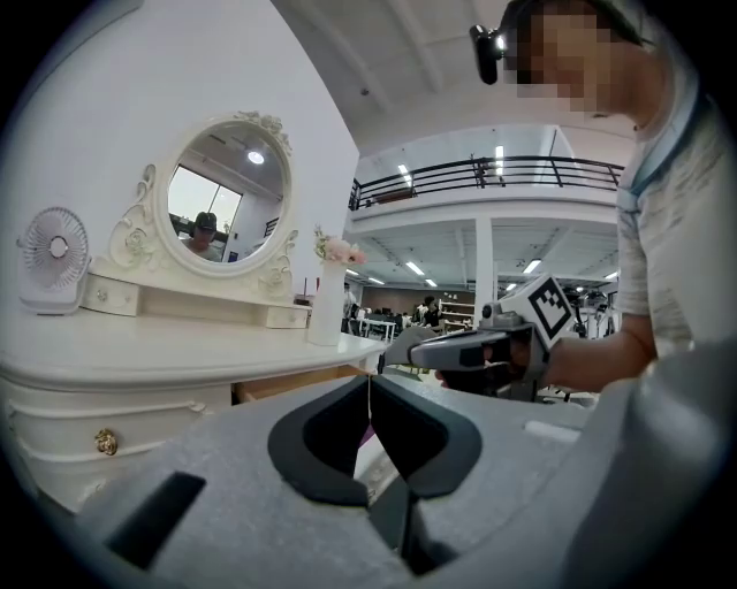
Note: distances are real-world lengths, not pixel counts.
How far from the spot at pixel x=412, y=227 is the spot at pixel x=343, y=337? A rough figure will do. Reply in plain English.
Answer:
The segment joining the spot at pixel x=343, y=337 and the spot at pixel x=412, y=227 has a length of 2.9 meters.
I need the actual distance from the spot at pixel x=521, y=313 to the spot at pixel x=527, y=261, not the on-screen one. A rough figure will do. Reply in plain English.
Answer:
The 3D distance between the spot at pixel x=521, y=313 and the spot at pixel x=527, y=261 comes to 4.8 meters.
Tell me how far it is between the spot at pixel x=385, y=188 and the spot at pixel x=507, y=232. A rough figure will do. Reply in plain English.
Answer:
In the real scene, the spot at pixel x=385, y=188 and the spot at pixel x=507, y=232 are separated by 2.6 meters, point to point.
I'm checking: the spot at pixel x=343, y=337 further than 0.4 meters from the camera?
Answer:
yes
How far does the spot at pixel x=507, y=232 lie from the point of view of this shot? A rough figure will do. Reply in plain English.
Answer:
The camera is separated from the spot at pixel x=507, y=232 by 2.5 meters.
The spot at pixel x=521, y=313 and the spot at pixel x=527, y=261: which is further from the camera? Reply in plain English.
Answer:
For the spot at pixel x=521, y=313 versus the spot at pixel x=527, y=261, the deeper object is the spot at pixel x=527, y=261.
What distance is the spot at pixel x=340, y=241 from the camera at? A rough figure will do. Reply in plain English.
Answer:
Along the camera's viewing axis, the spot at pixel x=340, y=241 is 0.5 meters out.
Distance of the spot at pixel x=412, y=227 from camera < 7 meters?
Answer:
yes
